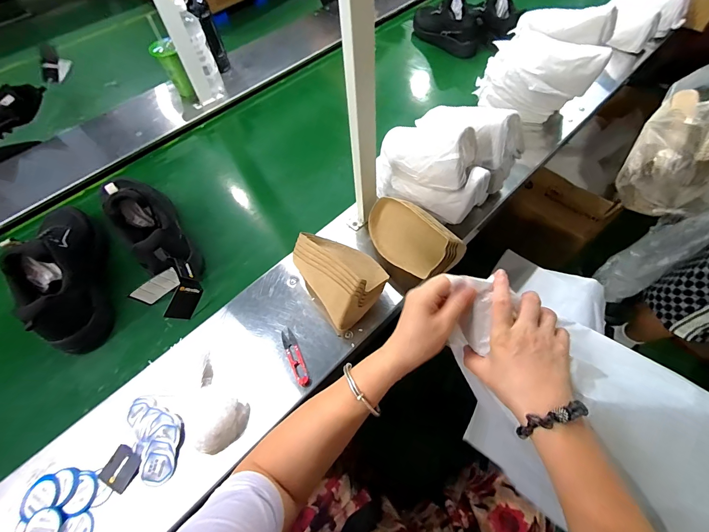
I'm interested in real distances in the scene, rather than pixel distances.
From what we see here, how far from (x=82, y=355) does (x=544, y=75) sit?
3.648 ft

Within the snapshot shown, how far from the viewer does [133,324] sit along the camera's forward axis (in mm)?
635

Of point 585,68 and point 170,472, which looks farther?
point 585,68

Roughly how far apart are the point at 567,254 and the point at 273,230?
109.8 cm

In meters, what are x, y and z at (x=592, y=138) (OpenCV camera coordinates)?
(0.966, -0.519, 1.337)

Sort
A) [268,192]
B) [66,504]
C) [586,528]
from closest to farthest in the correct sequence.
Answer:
[586,528] → [66,504] → [268,192]

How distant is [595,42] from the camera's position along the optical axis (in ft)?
2.371

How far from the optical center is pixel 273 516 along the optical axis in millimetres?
316

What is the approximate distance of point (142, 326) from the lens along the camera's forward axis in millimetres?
627

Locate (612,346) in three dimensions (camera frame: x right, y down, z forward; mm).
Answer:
(309, 97, 394)

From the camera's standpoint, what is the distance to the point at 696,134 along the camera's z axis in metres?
0.650

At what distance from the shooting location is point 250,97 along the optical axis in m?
1.008

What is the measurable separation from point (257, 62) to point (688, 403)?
1.260m

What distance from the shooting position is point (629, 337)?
1.089 m

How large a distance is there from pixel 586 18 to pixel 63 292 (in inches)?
46.07

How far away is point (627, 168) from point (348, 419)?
83.8 cm

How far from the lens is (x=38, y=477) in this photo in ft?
1.612

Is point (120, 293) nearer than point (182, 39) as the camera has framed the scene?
Yes

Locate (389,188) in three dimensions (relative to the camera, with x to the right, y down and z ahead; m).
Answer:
(0.072, -0.156, 0.668)

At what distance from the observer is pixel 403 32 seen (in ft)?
3.846

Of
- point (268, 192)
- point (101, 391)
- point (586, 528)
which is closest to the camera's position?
point (586, 528)

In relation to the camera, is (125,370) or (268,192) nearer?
(125,370)

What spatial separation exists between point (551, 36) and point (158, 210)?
3.082 feet
